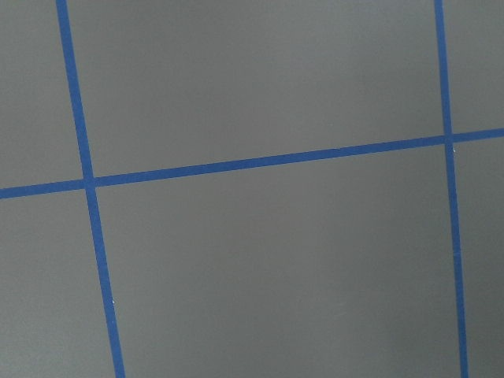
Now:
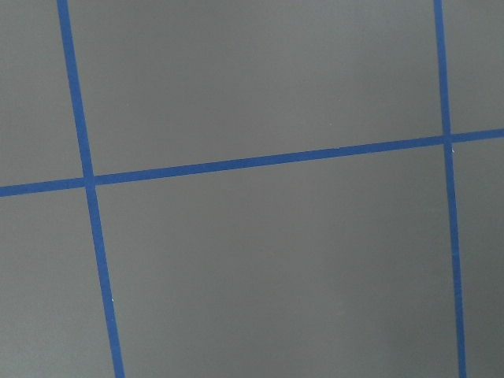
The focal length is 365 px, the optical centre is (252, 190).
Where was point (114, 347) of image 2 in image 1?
[115, 349]
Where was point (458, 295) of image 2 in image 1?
[460, 296]
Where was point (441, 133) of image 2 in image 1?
[442, 133]
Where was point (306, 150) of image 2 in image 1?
[307, 151]
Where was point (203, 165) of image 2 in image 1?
[203, 166]
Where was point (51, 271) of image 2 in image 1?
[51, 273]
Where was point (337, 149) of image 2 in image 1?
[338, 149]
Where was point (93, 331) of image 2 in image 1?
[94, 333]
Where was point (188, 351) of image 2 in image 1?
[189, 353]
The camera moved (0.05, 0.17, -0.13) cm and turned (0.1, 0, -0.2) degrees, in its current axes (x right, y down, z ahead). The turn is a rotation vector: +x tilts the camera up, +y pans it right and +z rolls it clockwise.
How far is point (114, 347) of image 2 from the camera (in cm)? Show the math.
Match in image 1: (115, 349)
Lens distortion: small
With the camera's turn undone = (115, 349) rotated by (-0.1, 0, 0.2) degrees = (114, 349)
Shift in y = 349 - 347 = 2 px, too small to triangulate
Depth by eye ≈ 40.1 cm
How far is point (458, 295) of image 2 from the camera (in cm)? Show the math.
Match in image 1: (460, 296)
Lens distortion: small
With the camera's turn undone = (460, 296) rotated by (-0.1, 0, 0.2) degrees = (460, 297)
Shift in x = 460 - 458 = 2 px, too small to triangulate
Depth by eye ≈ 44.8 cm
